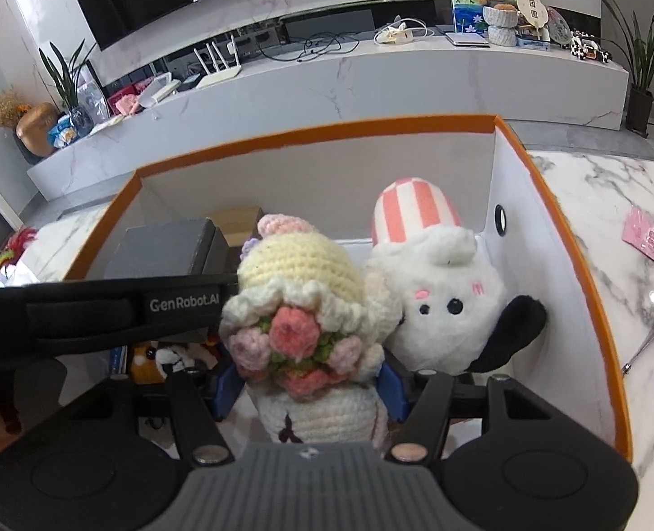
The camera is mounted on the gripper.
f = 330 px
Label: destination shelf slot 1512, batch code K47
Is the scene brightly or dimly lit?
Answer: Brightly lit.
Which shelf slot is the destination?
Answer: The destination is shelf slot 1512.
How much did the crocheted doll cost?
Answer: Can't tell from the photo.
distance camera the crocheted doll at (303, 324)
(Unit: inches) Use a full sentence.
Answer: The estimated depth of the crocheted doll at (303, 324) from the camera is 3.9 inches.
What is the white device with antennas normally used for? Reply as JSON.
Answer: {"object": "white device with antennas", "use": "providing Wi-Fi internet access"}
